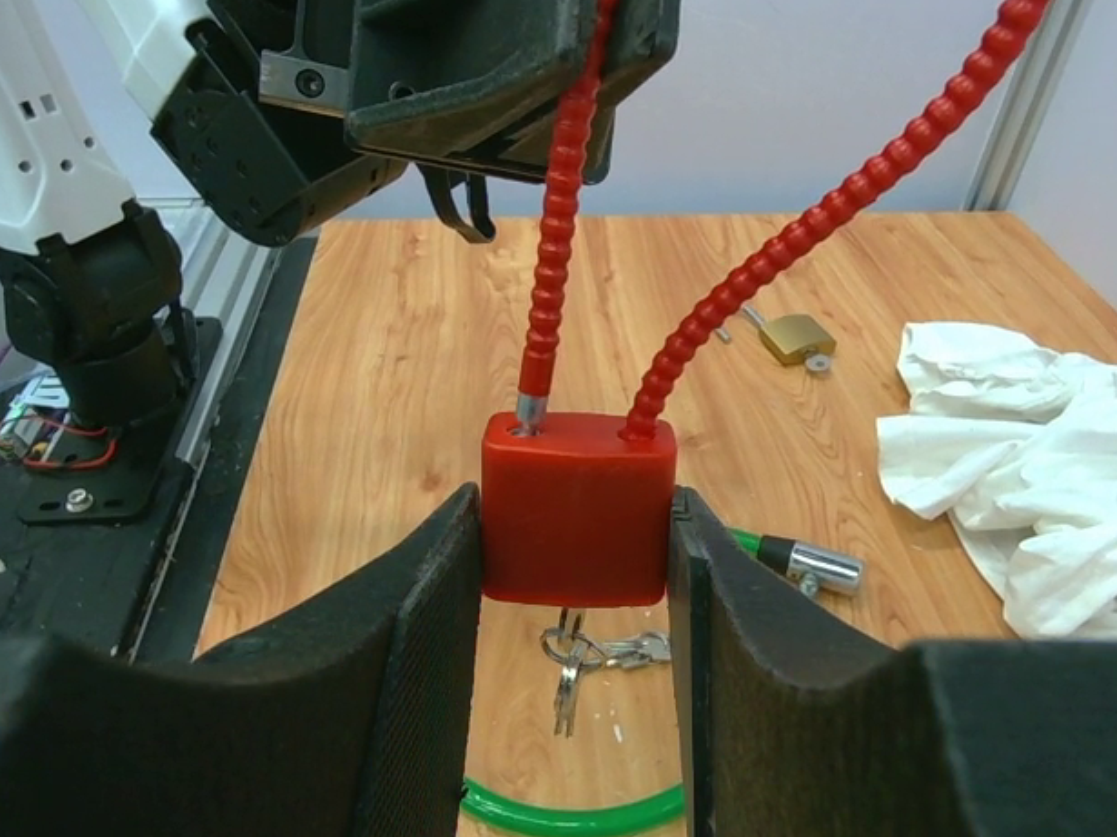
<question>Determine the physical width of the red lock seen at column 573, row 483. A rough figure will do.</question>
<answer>Approximately 3 centimeters.</answer>
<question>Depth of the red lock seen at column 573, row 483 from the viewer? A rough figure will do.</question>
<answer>Approximately 13 centimeters.</answer>
